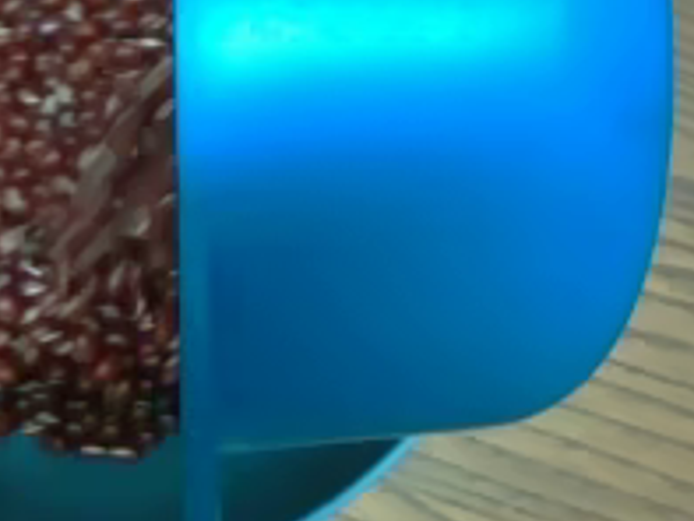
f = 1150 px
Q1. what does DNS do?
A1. turns domain names into IP addresses

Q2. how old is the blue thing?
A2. can't tell from the photo

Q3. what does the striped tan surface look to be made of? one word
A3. wood

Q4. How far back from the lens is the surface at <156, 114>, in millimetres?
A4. Roughly 251 mm

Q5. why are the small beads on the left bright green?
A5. they're dark red, not green

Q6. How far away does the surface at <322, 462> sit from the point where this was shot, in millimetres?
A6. Roughly 222 mm

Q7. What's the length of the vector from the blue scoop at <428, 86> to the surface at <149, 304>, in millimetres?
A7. Roughly 161 mm

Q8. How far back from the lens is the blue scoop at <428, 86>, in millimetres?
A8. Roughly 97 mm

